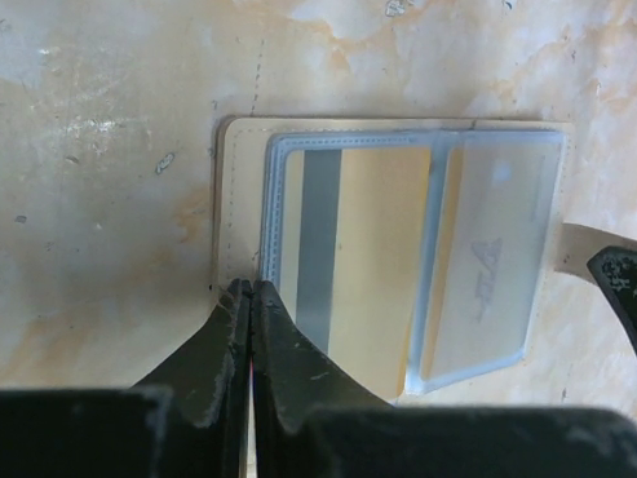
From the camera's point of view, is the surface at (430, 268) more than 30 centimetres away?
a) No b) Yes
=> a) No
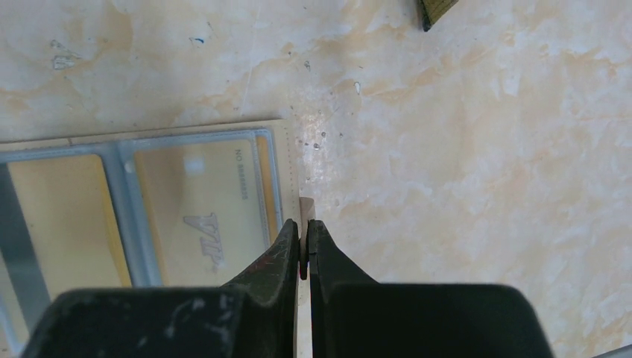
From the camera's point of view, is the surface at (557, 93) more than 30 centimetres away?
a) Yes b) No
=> b) No
